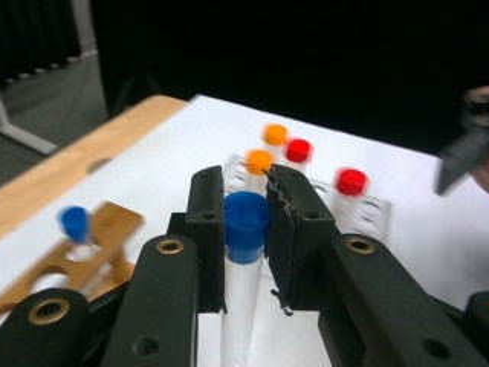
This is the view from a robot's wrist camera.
Would a gripper moving from the red cap located at (352, 179) to the blue cap located at (75, 219) need to go rightward in the frame?
A) yes
B) no
Answer: B
Imagine looking back at the camera from the far side of the scene. Would the blue cap located at (75, 219) be on your left or right compared to the red cap located at (352, 179)?
A) right
B) left
Answer: A
